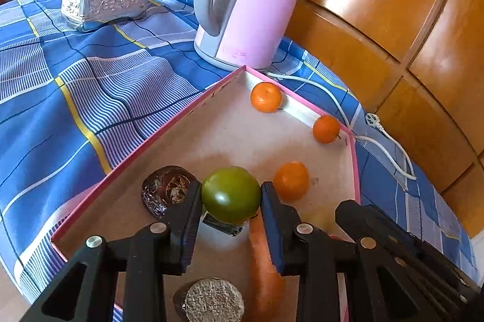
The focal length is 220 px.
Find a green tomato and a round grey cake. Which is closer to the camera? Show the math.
Green tomato: pixel (230, 195), depth ≈ 10.6 cm
Round grey cake: pixel (214, 305), depth ≈ 8.5 cm
Compare the depths: 8.5 < 10.6
Closer: round grey cake
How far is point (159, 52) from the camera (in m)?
0.310
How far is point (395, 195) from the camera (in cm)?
28.0
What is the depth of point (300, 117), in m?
0.300
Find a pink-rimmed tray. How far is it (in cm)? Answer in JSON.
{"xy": [176, 127], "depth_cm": 18.1}
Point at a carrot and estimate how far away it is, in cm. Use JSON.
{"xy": [262, 268], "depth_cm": 11.8}
